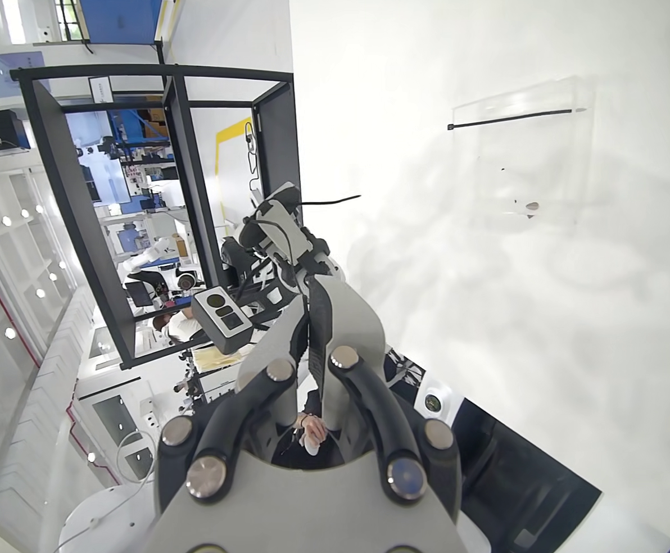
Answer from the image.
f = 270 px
estimated depth of point (331,0) (metres) = 0.363
Distance (point (540,424), point (140,187)) (metres) = 3.994
point (483,61) camera depth (metres) = 0.242
Euclidean point (483,61)–point (144,19) (metres) = 4.178
point (537,544) distance to camera (metres) = 0.523
point (140,187) z distance from camera (metres) = 3.065
